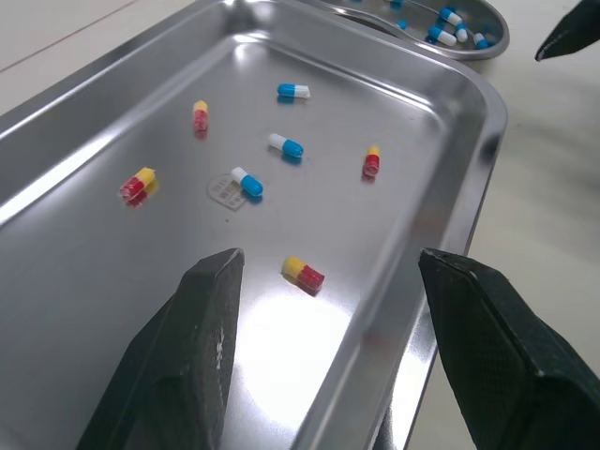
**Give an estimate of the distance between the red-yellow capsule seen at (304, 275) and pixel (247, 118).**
11.4 cm.

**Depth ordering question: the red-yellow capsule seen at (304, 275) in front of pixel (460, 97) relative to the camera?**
Yes.

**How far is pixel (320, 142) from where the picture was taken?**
22.0 cm.

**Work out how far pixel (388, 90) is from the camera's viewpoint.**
25.4 cm.

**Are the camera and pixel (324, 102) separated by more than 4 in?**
Yes.

